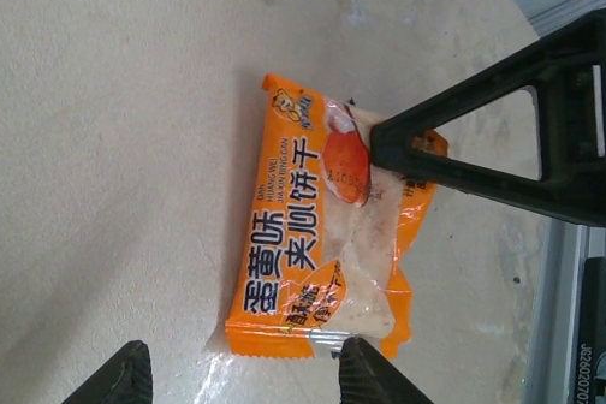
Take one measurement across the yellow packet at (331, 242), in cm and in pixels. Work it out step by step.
Real size ≈ 9.4 cm
Endpoints: (315, 352), (353, 107)
Apparent size = √((353 - 315)² + (352 - 107)²) = 248 px
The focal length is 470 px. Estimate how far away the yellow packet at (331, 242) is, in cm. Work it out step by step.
Depth = focal length · real size / apparent size = 470 · 9.4 / 248 = 17.8 cm
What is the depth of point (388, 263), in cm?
17.7
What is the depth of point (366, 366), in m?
0.082
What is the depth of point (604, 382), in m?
0.280
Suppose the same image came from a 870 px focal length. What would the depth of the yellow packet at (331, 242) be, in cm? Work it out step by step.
Depth = focal length · real size / apparent size = 870 · 9.4 / 248 = 33.0 cm
